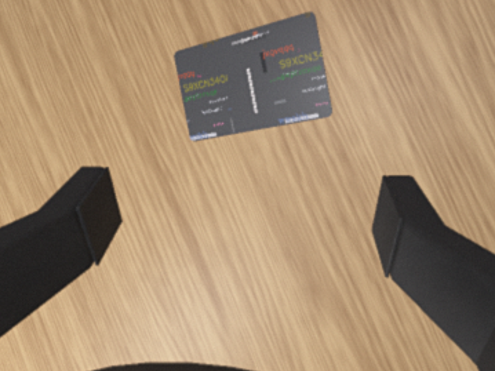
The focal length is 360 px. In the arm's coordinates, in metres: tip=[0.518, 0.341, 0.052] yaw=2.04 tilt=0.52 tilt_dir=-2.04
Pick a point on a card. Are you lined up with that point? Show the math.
Card: pixel (254, 79)
Where the gripper would land: (308, 158)
Gap right in the picture ≈ -0.031 m
Gap up in the picture ≈ 0.041 m
Picture right, in the arm's axes = (cos(yaw), sin(yaw)) = (cos(2.04), sin(2.04)) = (-0.452, 0.892)
Picture up, in the arm's axes = (-sin(yaw), cos(yaw)) = (-0.892, -0.452)
Move = gap right * picture right + gap up * picture up = -0.031 * (-0.452, 0.892) + 0.041 * (-0.892, -0.452) = (-0.023, -0.046) m
Target = tip + move = (0.518, 0.341) + (-0.023, -0.046) = (0.495, 0.295) m
Distance to move = sqrt((-0.023)^2 + (-0.046)^2) = 0.051 m
Lined up (within 0.02 m)? 0.051 >= 0.02, so no
